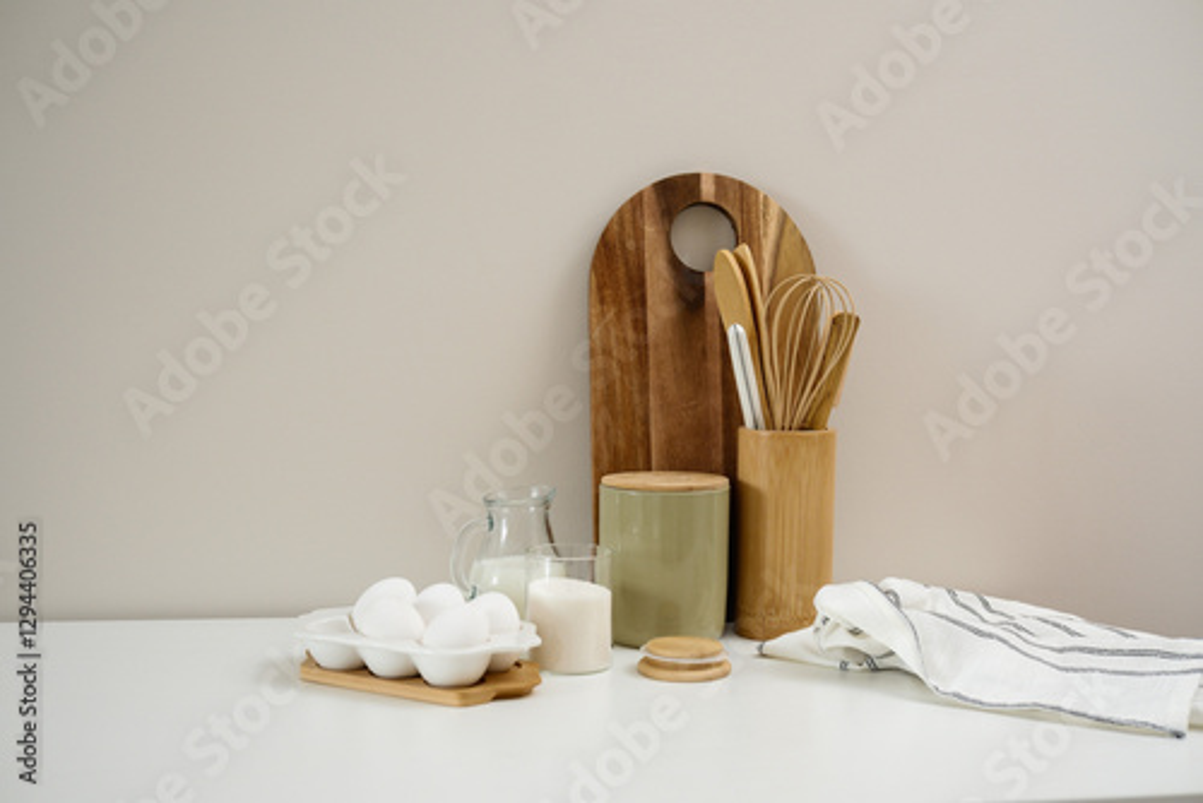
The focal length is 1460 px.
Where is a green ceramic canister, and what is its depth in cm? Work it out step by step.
Pixel: (665, 554)
Endpoints: (662, 472), (670, 633)
Span in pixels = √((670 − 662)² + (633 − 472)²) = 161 px
Physical span ≈ 11.7 cm
Depth = focal length × physical span ÷ span in pixels = 1460 × 11.7 ÷ 161 = 106.1 cm
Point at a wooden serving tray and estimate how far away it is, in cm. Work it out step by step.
Pixel: (427, 691)
Endpoints: (301, 679), (542, 681)
Span in pixels = √((542 − 301)² + (681 − 679)²) = 241 px
Physical span ≈ 15.7 cm
Depth = focal length × physical span ÷ span in pixels = 1460 × 15.7 ÷ 241 = 95.1 cm
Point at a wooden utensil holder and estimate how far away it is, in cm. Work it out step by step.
Pixel: (783, 527)
Endpoints: (771, 638), (792, 431)
Span in pixels = √((792 − 771)² + (638 − 431)²) = 208 px
Physical span ≈ 15.5 cm
Depth = focal length × physical span ÷ span in pixels = 1460 × 15.5 ÷ 208 = 108.8 cm
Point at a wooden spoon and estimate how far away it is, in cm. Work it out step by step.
Pixel: (759, 323)
Endpoints: (744, 244), (771, 429)
Span in pixels = √((771 − 744)² + (429 − 244)²) = 187 px
Physical span ≈ 13.9 cm
Depth = focal length × physical span ÷ span in pixels = 1460 × 13.9 ÷ 187 = 108.5 cm
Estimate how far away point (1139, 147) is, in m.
1.250
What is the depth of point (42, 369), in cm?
113.0
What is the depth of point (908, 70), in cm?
121.7
